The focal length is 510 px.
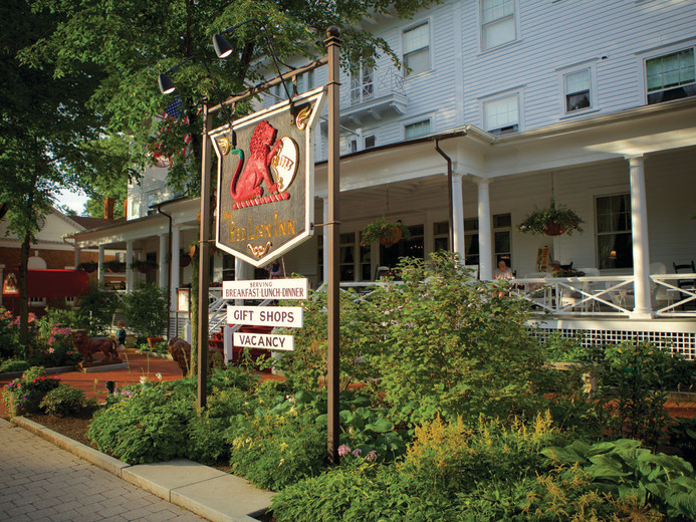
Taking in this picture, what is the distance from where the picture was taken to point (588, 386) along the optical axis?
671 cm

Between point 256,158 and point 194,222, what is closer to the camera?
point 256,158

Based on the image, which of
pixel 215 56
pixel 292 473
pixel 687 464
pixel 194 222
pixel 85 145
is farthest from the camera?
pixel 194 222

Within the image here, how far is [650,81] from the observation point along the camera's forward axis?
44.7 ft

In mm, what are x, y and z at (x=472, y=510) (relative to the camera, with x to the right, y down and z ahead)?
(843, 1690, 3469)

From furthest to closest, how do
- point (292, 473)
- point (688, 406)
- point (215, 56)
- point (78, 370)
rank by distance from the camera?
point (78, 370), point (215, 56), point (688, 406), point (292, 473)

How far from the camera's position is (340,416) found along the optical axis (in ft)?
17.7

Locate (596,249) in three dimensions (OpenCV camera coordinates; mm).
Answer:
(6858, -319, 14195)

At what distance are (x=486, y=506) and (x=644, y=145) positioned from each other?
9.79 m

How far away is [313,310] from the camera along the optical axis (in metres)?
6.79

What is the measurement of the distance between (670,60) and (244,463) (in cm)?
1448

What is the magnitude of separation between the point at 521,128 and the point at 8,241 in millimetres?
29989

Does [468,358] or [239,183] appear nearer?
[468,358]

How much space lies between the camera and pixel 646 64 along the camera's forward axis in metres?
13.7

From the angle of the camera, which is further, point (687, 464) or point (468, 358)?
point (468, 358)

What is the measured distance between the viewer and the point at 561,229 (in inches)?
479

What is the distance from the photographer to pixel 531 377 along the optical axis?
204 inches

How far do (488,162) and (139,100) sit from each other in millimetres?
8220

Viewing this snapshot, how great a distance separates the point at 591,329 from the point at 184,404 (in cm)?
833

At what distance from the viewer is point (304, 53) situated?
375 inches

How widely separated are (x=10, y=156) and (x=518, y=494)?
14.1 metres

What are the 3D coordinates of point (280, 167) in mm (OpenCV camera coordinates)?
(-741, -1033, 5615)

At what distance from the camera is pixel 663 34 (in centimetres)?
1339
